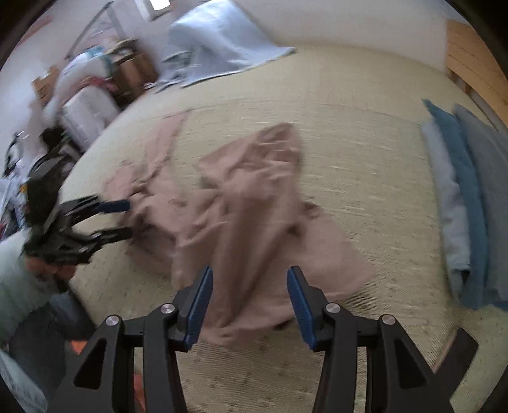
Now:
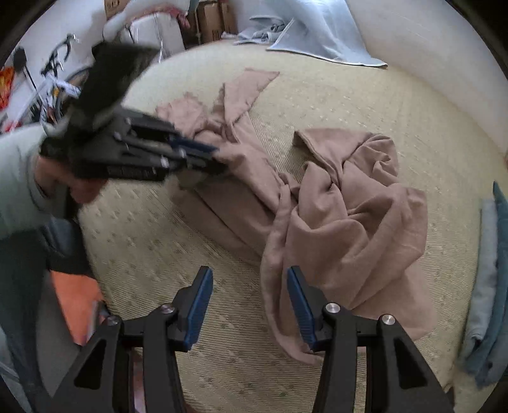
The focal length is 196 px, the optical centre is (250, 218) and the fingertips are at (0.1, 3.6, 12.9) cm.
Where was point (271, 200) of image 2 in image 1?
[171, 232]
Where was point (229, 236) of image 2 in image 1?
[165, 267]
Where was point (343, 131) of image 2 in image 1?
[236, 141]
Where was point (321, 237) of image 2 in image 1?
[191, 247]
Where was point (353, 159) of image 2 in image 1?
[246, 162]
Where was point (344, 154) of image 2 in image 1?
[231, 164]
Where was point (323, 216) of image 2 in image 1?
[200, 229]
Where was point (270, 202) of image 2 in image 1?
[170, 233]
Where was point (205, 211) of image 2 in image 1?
[147, 255]
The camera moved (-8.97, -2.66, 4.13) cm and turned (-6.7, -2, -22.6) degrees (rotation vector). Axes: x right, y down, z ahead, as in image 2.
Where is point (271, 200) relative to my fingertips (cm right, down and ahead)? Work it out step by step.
Match in image 1: (171, 232)
Lens distortion: small
With the camera's turn undone = (171, 232) rotated by (6.7, 2, 22.6) degrees = (183, 180)
Shift in x = 183 − 271 = -88 px
Pixels from centre = 183 − 250 = -67 px
Depth = (focal length × move right − pixels from centre × move ahead) ÷ shift = (196 × (-8.97) − (-67) × 4.13) ÷ (-88) = (-1758.12 − (-276.71)) ÷ (-88) = -1481.41 ÷ (-88) = 16.8 cm
Right of the camera = (x − centre x) × depth ÷ focal length = (271 − 250) × 16.8 ÷ 196 = 1.8 cm
Down from the camera = (y − centre y) × depth ÷ focal length = (200 − 218) × 16.8 ÷ 196 = -1.5 cm
Offset = (right, down, depth) − fingertips = (1.8, -1.5, 16.8) − (0.1, 3.6, 12.9) = (1.7, -5.1, 3.9) cm
Between the fingers? no
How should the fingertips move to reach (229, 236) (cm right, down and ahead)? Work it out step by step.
Match in image 1: (165, 267)
Lens distortion: too large to triangulate
Estimated depth ≈ 20.2 cm
Right of the camera = (x − centre x) × depth ÷ focal length = (229 − 250) × 20.2 ÷ 196 = -2.2 cm
Down from the camera = (y − centre y) × depth ÷ focal length = (236 − 218) × 20.2 ÷ 196 = 1.9 cm
Offset = (right, down, depth) − fingertips = (-2.2, 1.9, 20.2) − (0.1, 3.6, 12.9) = (-2.3, -1.7, 7.3) cm
Between the fingers? no
